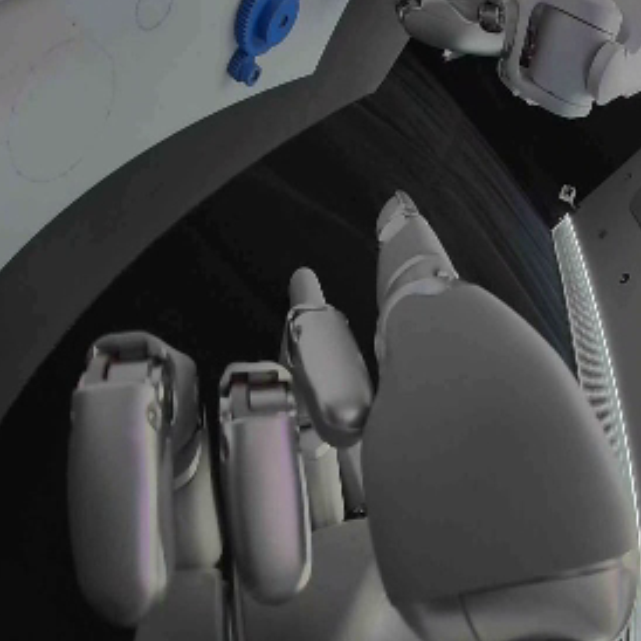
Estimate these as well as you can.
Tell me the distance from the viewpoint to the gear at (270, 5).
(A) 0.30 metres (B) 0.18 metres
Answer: B
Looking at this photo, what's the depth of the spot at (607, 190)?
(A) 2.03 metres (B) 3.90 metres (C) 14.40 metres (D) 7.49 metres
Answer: A
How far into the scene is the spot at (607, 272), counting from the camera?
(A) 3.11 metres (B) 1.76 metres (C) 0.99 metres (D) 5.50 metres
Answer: B
